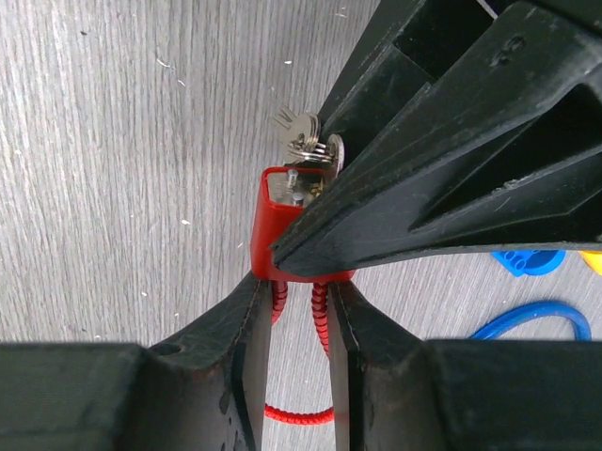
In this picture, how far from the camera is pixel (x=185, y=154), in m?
Maybe 0.197 m.

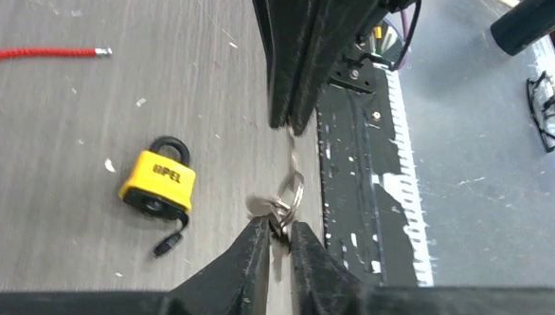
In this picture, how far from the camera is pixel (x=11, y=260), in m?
Maybe 0.259 m.

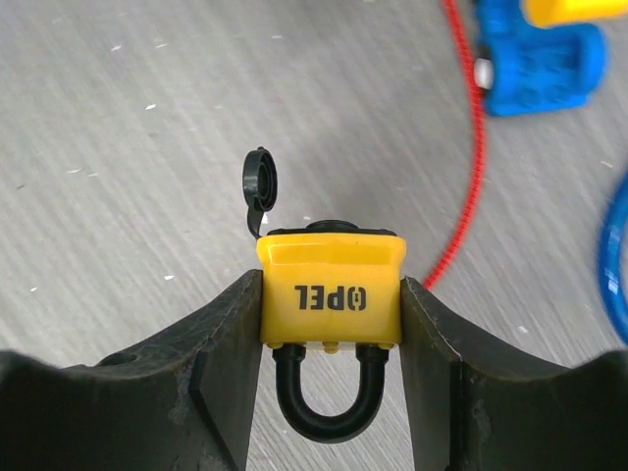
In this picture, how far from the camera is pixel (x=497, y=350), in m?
Maybe 0.081 m.

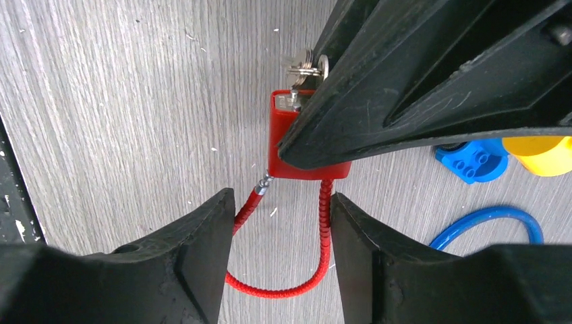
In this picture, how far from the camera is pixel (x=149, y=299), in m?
Maybe 0.058 m.

